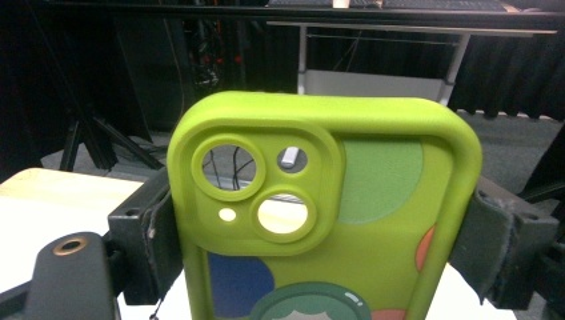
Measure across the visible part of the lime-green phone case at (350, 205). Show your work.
True size ≈ 7.6 cm
Edges: (173, 205), (467, 205)
Size in the image = 467 - 173 = 294 px
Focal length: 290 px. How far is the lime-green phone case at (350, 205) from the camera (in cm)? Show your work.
Distance = focal length · true size / size in the image = 290 · 7.6 / 294 = 7.5 cm
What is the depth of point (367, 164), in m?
0.072
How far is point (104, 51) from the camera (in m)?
1.208
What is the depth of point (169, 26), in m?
1.203
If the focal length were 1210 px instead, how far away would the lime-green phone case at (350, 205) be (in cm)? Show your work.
Distance = focal length · true size / size in the image = 1210 · 7.6 / 294 = 31.3 cm
